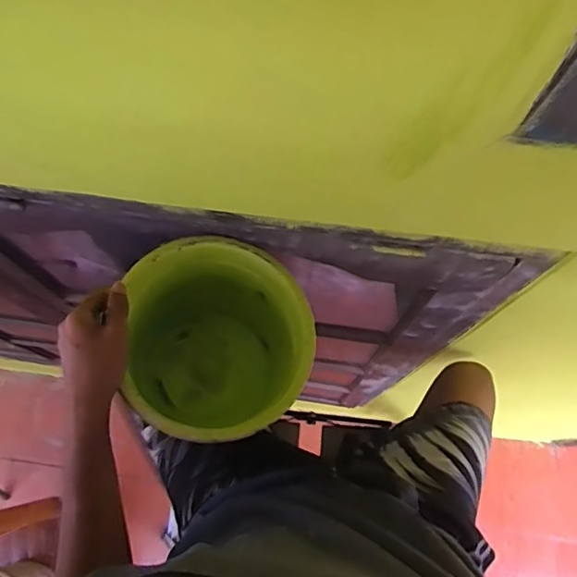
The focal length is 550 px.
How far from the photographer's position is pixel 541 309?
89.29 inches

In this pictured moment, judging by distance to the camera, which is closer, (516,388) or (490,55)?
(490,55)

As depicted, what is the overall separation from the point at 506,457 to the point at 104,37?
221.6cm

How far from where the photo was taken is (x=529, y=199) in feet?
1.692

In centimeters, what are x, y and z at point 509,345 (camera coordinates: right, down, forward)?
(97.4, 25.1, 240.7)

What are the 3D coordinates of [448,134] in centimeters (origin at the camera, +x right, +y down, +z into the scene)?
(11.0, -10.6, 37.6)

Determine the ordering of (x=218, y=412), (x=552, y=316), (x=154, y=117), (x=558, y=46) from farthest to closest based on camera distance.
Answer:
(x=552, y=316) → (x=154, y=117) → (x=218, y=412) → (x=558, y=46)

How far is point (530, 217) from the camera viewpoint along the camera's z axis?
533mm

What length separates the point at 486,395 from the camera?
0.968 metres

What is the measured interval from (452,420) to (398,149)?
553 mm

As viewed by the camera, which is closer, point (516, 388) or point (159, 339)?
point (159, 339)

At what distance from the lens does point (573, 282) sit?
212.8cm

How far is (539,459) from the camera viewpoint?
8.013 feet

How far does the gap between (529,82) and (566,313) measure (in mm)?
2106

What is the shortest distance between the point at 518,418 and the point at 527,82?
2.440 m

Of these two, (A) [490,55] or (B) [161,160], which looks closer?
(A) [490,55]

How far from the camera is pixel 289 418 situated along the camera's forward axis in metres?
0.846

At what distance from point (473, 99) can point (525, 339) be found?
2.225 m

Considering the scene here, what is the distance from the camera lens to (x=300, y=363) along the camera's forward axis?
60.7 centimetres

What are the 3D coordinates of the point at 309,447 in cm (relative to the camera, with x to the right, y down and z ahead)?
(3.2, 24.4, 83.9)

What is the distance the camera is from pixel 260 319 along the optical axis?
30.61 inches

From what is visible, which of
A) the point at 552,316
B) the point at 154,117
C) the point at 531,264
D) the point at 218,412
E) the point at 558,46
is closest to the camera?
the point at 558,46

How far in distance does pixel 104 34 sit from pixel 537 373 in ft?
7.004
